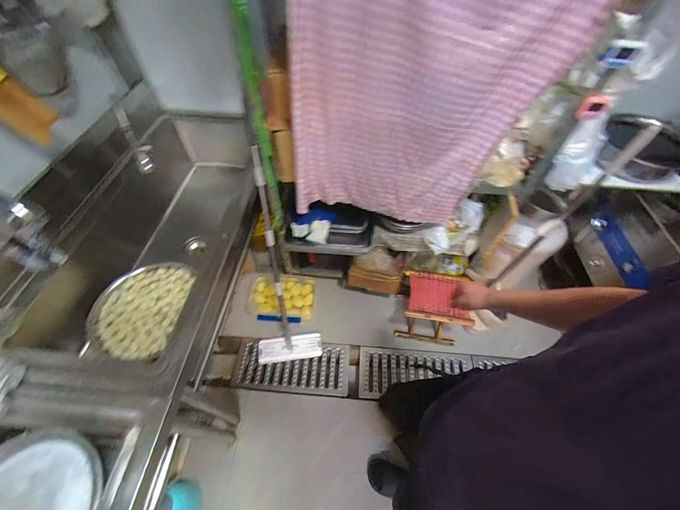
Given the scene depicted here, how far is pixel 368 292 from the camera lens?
69.79 inches

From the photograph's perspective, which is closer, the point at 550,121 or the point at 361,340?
the point at 550,121

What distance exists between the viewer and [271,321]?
1.59 m

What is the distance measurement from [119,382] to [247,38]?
0.89m

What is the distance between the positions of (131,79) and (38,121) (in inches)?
28.79

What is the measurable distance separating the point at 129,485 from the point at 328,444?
922 mm

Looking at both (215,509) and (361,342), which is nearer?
(215,509)

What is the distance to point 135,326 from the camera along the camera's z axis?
95.8 centimetres

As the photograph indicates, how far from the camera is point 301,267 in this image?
1.72m

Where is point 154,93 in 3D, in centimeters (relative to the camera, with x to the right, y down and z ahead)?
(-93.3, -81.0, 147.3)

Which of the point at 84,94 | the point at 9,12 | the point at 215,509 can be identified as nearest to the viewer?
the point at 9,12

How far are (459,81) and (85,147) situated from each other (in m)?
1.45

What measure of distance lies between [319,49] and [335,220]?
0.64 meters

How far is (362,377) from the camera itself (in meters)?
1.54

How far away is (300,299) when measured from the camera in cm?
169.6

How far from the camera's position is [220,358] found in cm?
162.6

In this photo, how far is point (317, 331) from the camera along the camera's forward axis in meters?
1.61

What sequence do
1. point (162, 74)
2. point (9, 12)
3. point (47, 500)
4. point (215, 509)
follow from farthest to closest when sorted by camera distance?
point (162, 74) → point (215, 509) → point (9, 12) → point (47, 500)

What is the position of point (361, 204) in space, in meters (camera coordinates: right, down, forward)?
(0.091, -0.212, 1.221)

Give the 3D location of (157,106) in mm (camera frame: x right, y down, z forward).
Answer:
(-949, -768, 1521)

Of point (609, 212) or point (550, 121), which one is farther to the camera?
point (609, 212)

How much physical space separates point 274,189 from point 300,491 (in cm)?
131.7

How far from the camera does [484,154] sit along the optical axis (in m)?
1.01
